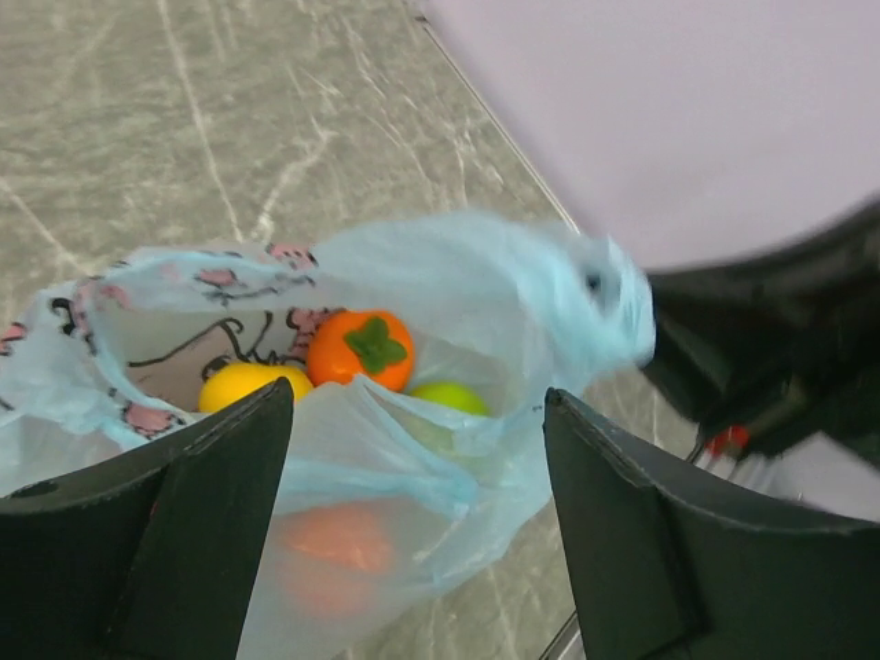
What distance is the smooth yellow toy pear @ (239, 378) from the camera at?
35.3cm from the camera.
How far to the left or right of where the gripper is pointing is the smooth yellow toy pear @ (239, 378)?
It comes to 12.6cm to the left.
